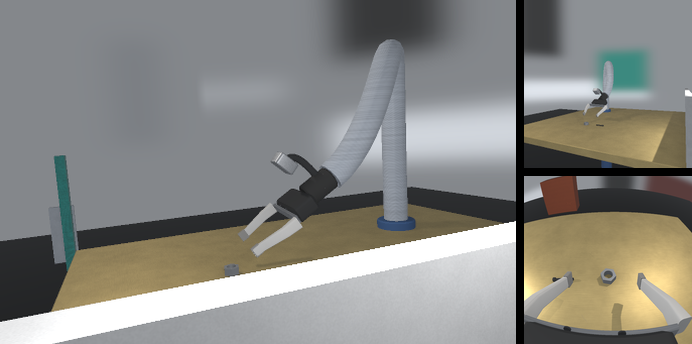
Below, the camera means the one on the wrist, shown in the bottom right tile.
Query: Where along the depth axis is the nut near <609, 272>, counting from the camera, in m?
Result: The depth is 0.21 meters.
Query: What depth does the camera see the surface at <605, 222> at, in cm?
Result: Close to 34 centimeters.
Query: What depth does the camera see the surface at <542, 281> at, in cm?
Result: The depth is 20 centimeters.
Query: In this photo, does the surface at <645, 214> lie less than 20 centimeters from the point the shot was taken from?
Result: no
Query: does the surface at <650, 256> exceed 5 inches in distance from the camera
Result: yes
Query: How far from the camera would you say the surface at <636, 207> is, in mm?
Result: Its depth is about 2323 millimeters.
